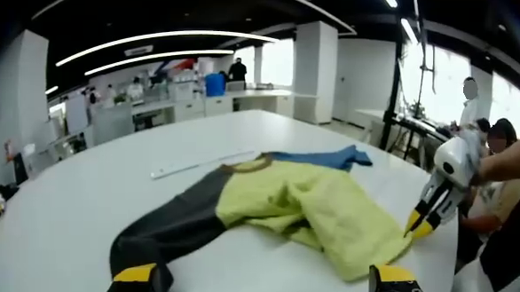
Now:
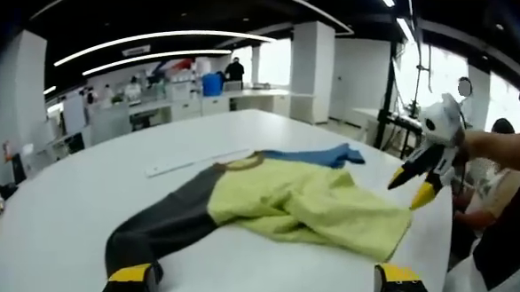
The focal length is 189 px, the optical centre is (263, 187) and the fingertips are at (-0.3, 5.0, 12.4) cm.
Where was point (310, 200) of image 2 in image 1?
[319, 202]
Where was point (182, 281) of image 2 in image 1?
[190, 286]
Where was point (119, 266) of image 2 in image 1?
[124, 267]
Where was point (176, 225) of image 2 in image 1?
[183, 228]
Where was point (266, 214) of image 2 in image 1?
[275, 215]
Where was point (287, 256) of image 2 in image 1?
[294, 261]
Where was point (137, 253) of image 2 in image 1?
[143, 257]
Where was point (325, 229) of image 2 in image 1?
[332, 232]
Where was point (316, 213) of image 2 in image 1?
[324, 215]
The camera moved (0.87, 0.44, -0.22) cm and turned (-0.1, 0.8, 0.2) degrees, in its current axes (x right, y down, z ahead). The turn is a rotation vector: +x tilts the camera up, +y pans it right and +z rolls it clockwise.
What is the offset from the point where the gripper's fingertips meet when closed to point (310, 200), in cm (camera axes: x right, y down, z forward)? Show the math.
In image 1: (319, 202)
Lens distortion: small
With the camera's turn undone = (319, 202) rotated by (0.1, -0.8, -0.2) degrees = (316, 201)
Shift in x = 316 - 310 = 6 px, too small to triangulate
Estimated depth ≈ 28.0 cm
Right of the camera ≈ 7.3 cm
Down from the camera ≈ 1.9 cm
From the fingertips = (right, down, depth) - fingertips = (7.3, 1.9, 28.0) - (-0.3, 5.0, 12.4) = (7.6, -3.1, 15.6) cm
Would the fingertips close on that exact spot? no
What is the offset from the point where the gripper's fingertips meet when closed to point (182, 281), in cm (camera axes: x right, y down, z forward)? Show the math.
In image 1: (190, 286)
Lens distortion: too large to triangulate
Estimated depth ≈ 18.9 cm
Right of the camera ≈ -9.6 cm
Down from the camera ≈ 11.2 cm
From the fingertips = (right, down, depth) - fingertips = (-9.6, 11.2, 18.9) - (-0.3, 5.0, 12.4) = (-9.3, 6.2, 6.5) cm
Would the fingertips close on that exact spot? no
